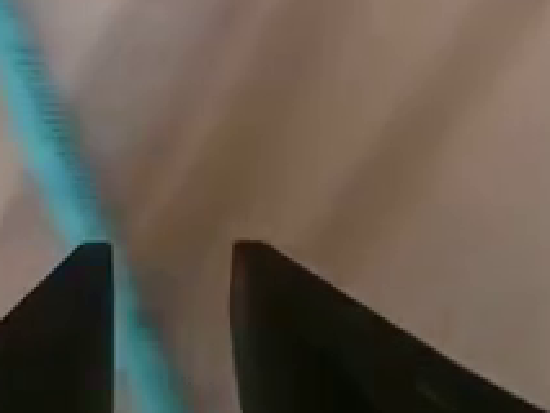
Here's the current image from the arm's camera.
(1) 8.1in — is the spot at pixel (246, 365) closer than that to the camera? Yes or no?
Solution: Yes
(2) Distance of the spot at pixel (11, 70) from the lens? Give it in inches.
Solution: Approximately 5.1in
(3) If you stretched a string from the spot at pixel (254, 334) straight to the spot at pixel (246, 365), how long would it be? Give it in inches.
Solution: Approximately 0.3in
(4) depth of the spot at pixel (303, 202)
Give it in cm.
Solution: Approximately 13.6cm
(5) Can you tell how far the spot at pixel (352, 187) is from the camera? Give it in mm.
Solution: Approximately 135mm
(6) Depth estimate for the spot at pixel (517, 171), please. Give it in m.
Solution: Approximately 0.134m
